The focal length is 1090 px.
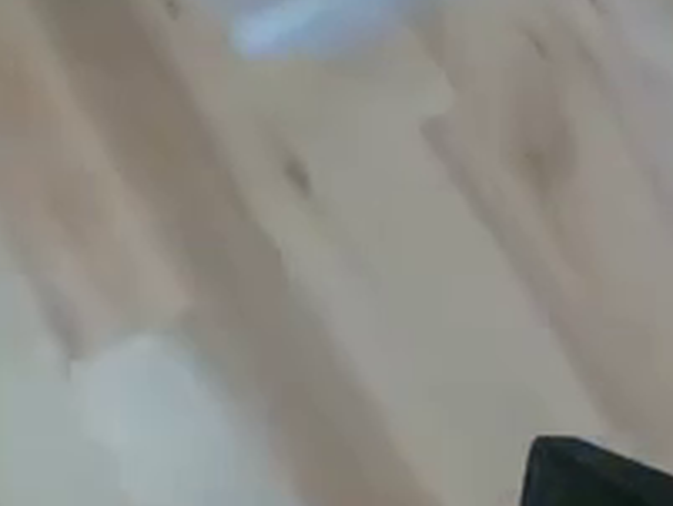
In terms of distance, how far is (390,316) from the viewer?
371 millimetres

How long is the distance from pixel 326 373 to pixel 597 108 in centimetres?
15.9

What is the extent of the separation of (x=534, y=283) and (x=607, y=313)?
0.028m

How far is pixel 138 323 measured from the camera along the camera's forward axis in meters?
0.336

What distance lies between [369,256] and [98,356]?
10.1cm

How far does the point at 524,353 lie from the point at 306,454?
3.42 inches

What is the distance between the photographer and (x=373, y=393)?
1.171 ft

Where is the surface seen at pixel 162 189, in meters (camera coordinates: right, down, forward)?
(-0.058, -0.021, 0.359)

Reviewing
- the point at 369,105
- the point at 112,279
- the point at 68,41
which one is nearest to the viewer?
the point at 112,279

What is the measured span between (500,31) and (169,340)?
7.34 inches

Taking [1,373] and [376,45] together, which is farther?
[376,45]

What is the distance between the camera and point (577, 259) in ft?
1.340

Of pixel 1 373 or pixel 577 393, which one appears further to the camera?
pixel 577 393

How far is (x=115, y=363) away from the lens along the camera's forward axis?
0.328 m

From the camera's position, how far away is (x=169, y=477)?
0.320 meters

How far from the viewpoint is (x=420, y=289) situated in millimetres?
379

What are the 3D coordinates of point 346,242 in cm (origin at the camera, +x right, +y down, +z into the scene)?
(0.2, -0.3, 37.6)

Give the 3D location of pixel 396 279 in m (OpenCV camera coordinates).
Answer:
(0.018, 0.009, 0.377)

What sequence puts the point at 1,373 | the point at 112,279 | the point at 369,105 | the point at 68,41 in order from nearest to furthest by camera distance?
the point at 1,373, the point at 112,279, the point at 68,41, the point at 369,105

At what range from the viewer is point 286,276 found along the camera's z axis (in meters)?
0.363

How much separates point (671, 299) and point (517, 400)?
2.97 inches

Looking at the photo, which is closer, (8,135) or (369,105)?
(8,135)

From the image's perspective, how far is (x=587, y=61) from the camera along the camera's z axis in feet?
1.471
